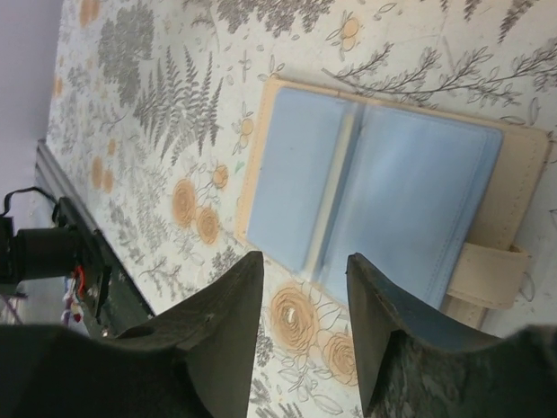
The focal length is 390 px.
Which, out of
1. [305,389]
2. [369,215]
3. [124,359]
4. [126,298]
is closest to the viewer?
[124,359]

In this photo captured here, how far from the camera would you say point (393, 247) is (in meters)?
0.17

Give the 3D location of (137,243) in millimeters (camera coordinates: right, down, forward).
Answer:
(-139, 34, 395)

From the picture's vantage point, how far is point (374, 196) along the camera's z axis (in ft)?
0.60

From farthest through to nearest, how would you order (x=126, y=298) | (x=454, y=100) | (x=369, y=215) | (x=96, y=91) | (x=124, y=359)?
(x=96, y=91) → (x=126, y=298) → (x=369, y=215) → (x=454, y=100) → (x=124, y=359)

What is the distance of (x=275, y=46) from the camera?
0.24 meters

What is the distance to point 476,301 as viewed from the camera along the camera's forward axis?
0.461ft

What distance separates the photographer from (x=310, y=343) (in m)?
0.22

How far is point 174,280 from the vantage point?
33.7 cm

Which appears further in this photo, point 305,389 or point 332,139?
point 305,389

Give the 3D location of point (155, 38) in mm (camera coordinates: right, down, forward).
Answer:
(-112, -157, 365)

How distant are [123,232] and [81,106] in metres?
0.21

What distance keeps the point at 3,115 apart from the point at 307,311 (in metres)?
0.67

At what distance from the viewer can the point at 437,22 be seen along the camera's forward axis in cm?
16.3

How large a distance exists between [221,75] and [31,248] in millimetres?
331

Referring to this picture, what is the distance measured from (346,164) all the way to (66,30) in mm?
571

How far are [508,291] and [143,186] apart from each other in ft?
1.09

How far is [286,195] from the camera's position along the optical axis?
0.22m

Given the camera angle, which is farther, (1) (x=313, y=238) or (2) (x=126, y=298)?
(2) (x=126, y=298)

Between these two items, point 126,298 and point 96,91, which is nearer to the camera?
point 126,298

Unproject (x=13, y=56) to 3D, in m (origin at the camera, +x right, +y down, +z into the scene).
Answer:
(-0.405, -0.234, 0.622)

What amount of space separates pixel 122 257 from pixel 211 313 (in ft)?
1.21

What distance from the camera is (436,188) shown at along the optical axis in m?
0.16
